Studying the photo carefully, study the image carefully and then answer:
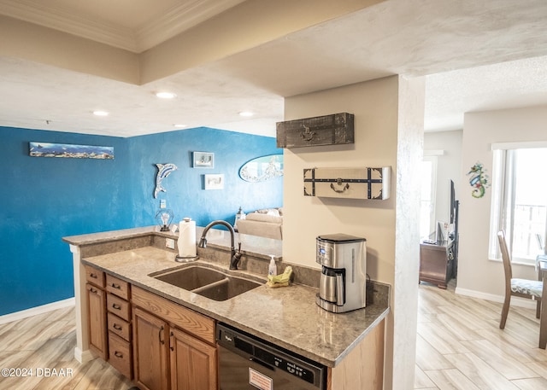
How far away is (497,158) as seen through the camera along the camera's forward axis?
155 inches

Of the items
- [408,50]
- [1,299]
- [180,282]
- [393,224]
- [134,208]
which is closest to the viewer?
[408,50]

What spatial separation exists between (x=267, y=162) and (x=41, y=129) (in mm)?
4113

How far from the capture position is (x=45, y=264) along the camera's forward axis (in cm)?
375

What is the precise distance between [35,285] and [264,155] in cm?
445

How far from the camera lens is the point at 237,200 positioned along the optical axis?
6.12 meters

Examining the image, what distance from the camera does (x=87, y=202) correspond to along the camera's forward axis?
13.2 feet

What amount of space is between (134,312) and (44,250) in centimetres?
235

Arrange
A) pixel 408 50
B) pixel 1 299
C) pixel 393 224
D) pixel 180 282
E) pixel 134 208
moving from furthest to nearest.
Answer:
pixel 134 208, pixel 1 299, pixel 180 282, pixel 393 224, pixel 408 50

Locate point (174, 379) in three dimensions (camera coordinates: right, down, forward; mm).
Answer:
(-610, 1140, 1921)

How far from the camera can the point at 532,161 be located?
389 centimetres

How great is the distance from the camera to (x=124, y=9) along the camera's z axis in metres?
1.48

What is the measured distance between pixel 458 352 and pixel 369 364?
182 cm

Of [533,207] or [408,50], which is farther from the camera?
[533,207]

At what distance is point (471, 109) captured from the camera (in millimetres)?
3783

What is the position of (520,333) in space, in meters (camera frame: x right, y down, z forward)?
(2.49, 1.39, 3.13)

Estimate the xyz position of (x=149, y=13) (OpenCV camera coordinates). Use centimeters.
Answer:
(-60, -89, 152)

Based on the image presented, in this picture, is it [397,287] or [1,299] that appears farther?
[1,299]

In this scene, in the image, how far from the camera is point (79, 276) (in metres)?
2.66

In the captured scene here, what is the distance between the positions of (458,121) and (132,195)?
4.85m

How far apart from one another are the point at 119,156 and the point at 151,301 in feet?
9.48

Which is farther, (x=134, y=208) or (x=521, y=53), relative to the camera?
(x=134, y=208)

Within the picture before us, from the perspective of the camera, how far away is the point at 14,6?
1.35m
